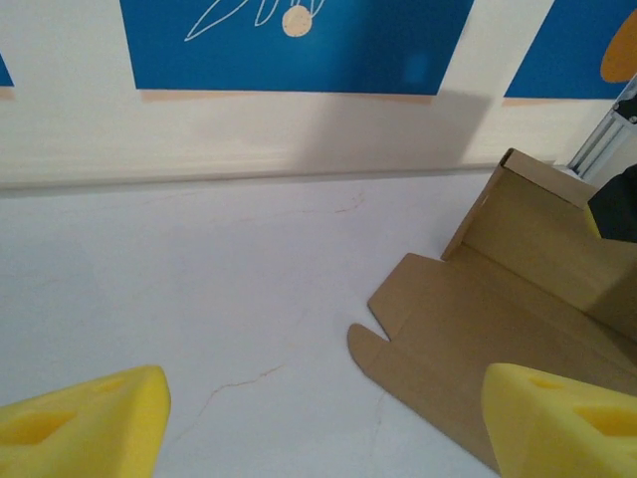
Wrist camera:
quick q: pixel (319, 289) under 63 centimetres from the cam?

Yes.

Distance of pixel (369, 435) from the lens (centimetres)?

The camera is 36 centimetres from pixel (369, 435).

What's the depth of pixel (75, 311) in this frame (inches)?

16 inches, roughly.

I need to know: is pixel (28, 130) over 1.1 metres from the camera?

No.

